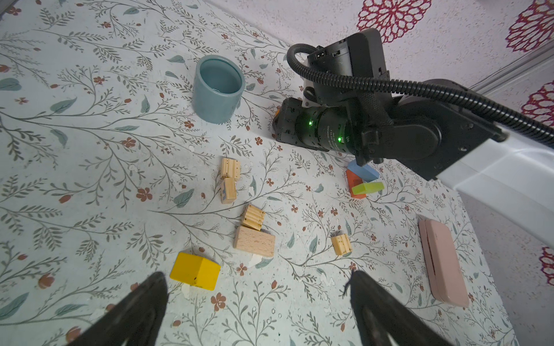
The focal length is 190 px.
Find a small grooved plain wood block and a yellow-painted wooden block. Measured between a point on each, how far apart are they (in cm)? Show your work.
Small grooved plain wood block: pixel (253, 217), depth ≈ 29.6 cm
Yellow-painted wooden block: pixel (195, 271), depth ≈ 22.9 cm
Offset across the image ≈ 8.0 cm
Depth offset = 29.6 - 22.9 = 6.7 cm
Straight-line distance = sqrt(offset across the image^2 + depth offset^2) = sqrt(8.0^2 + 6.7^2) = 10.4 cm
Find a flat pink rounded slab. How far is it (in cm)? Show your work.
Position in the image: (443, 263)
Edge pixels: (425, 266), (457, 257)
Span in pixels = sqrt((457 - 425)^2 + (266 - 257)^2) = 33 px
Physical span ≈ 7.8 cm
Depth = focal length * physical span / span in pixels = 190 * 7.8 / 33 = 44.9 cm
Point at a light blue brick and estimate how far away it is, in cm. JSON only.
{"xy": [364, 172], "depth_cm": 41.4}
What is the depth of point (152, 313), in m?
0.081
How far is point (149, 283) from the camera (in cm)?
8.2
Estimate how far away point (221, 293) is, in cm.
25.5
